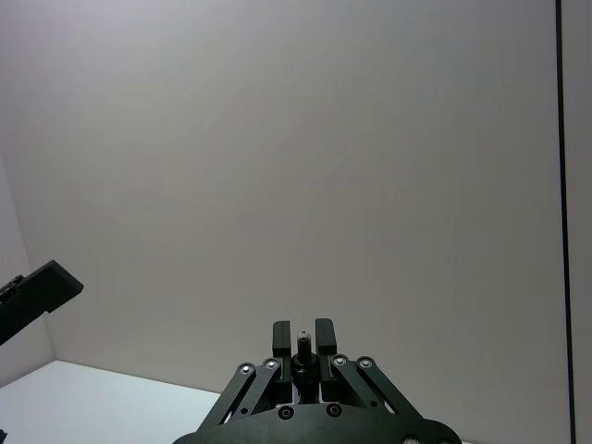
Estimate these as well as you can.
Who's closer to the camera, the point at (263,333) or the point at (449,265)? the point at (449,265)
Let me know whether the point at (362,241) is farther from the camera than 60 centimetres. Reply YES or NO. NO
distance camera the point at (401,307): 44.9 centimetres
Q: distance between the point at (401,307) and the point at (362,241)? 9.4 centimetres
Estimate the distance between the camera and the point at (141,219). 62.6 centimetres
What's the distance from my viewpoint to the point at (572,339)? 37.1 centimetres
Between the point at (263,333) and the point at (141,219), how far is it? 28.5 centimetres
